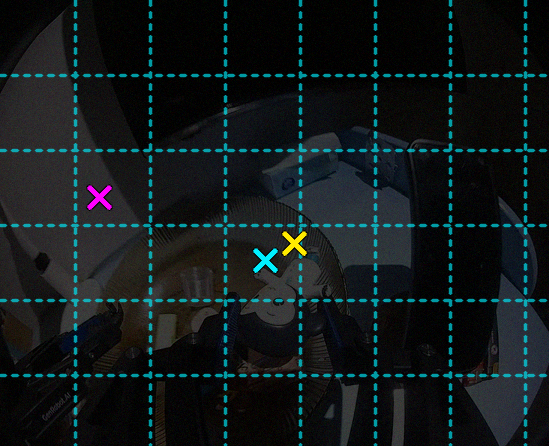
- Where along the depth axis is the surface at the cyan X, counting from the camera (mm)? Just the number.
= 255
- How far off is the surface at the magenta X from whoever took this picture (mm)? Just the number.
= 267
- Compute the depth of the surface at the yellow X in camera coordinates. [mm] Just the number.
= 210
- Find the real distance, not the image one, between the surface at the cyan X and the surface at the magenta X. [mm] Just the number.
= 310
